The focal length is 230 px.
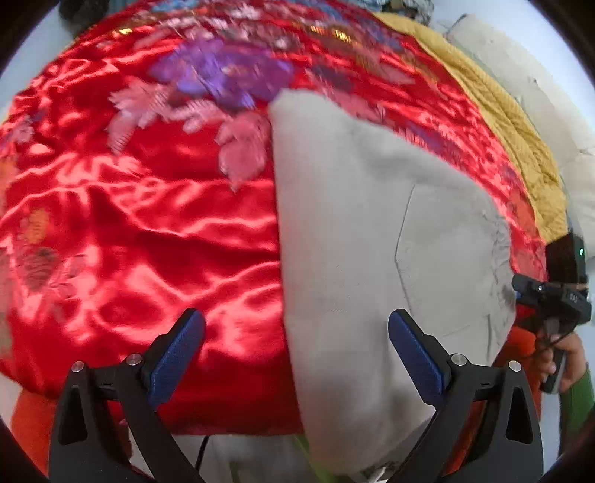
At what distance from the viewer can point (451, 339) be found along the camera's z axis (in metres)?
0.142

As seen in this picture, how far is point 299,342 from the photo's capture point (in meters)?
0.118

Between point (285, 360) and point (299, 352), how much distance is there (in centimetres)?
1.5

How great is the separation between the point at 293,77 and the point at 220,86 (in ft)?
0.311

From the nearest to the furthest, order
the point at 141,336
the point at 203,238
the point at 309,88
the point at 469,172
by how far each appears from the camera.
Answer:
the point at 141,336 < the point at 203,238 < the point at 309,88 < the point at 469,172

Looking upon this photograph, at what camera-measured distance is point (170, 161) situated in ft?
0.483

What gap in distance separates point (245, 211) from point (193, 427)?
146mm

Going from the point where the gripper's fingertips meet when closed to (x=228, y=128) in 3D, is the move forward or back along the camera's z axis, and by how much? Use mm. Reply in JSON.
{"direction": "forward", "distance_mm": 42}

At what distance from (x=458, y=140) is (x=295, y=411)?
47.1 centimetres

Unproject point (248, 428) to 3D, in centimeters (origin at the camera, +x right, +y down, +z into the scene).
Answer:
(-2.8, 11.1, 10.3)

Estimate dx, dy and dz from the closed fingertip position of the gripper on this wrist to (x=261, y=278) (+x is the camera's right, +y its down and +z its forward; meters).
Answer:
(-0.020, -0.014, 0.008)

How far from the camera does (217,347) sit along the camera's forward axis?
0.383 feet

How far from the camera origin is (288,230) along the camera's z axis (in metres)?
0.139

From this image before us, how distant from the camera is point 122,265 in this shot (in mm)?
113

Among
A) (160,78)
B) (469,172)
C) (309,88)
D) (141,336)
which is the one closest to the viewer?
(141,336)

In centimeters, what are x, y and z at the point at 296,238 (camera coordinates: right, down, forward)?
(0.1, -0.4, 13.5)

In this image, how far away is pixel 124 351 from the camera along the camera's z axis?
95mm

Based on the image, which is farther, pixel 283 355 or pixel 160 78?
pixel 160 78

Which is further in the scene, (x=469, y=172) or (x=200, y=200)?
(x=469, y=172)

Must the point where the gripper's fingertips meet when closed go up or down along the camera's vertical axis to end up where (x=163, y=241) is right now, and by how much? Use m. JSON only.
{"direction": "up", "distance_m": 0.037}

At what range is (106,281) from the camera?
10.5 cm

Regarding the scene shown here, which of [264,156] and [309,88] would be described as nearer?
[264,156]

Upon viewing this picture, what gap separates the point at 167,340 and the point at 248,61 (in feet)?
1.002

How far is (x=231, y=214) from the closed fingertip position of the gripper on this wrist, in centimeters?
7.1

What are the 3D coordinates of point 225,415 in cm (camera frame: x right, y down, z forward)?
(-4.1, 10.0, 10.3)

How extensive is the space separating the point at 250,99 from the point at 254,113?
2.4cm

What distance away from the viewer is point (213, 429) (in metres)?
0.097
